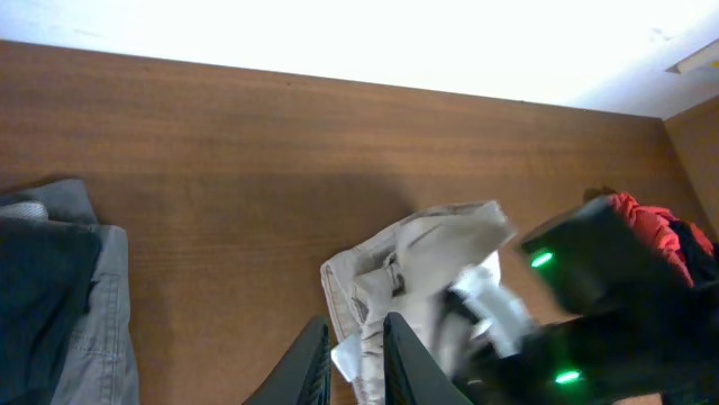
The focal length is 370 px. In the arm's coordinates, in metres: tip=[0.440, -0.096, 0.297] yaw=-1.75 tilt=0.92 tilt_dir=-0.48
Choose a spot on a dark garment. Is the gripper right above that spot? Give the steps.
Dark garment: pixel (41, 280)
Where the gripper would land: (246, 350)
Offset right in the image ≈ -0.153 m
Offset up in the image ≈ 0.042 m
Image right, in the arm's axes = (cos(yaw), sin(yaw)) = (cos(-1.75), sin(-1.75)) = (-0.178, -0.984)
Image up, in the arm's axes = (-sin(yaw), cos(yaw)) = (0.984, -0.178)
Move = offset right × image right + offset up × image up = -0.153 × (-0.178, -0.984) + 0.042 × (0.984, -0.178) = (0.069, 0.143) m
New position = tip + move = (0.440, -0.096) + (0.069, 0.143) = (0.509, 0.047) m
Distance to move = √(0.069² + 0.143²) = 0.159 m
Lined up (within 0.02 m)? 0.159 ≥ 0.02, so no
